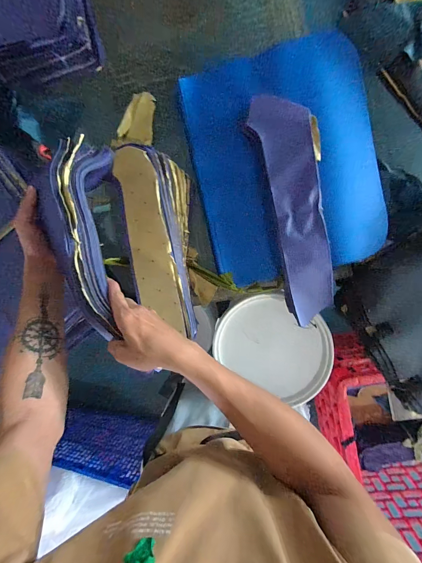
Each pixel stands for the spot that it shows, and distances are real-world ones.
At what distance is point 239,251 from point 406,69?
0.534 metres

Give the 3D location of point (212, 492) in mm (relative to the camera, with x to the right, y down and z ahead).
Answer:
(1, 228, 292)

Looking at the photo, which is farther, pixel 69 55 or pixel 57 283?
pixel 69 55

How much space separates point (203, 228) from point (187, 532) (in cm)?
53.8

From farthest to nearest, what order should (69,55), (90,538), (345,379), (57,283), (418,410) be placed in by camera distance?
(345,379) → (69,55) → (418,410) → (57,283) → (90,538)

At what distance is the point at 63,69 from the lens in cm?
65.7

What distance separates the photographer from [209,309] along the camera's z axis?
3.293 ft

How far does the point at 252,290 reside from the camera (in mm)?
587

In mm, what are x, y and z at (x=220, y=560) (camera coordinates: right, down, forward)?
(8, 231, 224)

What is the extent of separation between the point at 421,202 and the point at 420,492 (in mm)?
1169

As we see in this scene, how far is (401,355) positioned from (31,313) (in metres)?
0.681

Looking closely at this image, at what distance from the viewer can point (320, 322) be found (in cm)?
67.7

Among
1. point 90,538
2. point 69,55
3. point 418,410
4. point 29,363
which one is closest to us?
point 90,538

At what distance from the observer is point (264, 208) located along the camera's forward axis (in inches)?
22.29

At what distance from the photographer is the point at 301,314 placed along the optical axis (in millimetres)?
568

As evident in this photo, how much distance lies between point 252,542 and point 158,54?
93.6 cm

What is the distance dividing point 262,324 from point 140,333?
0.435 meters

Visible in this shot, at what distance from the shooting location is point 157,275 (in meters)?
0.560

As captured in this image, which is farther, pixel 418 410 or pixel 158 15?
pixel 158 15

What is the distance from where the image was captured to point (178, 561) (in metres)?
0.218

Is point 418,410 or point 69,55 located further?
point 69,55

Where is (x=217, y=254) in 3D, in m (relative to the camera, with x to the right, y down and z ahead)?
(0.014, -0.061, 0.611)

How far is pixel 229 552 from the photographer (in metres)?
0.231
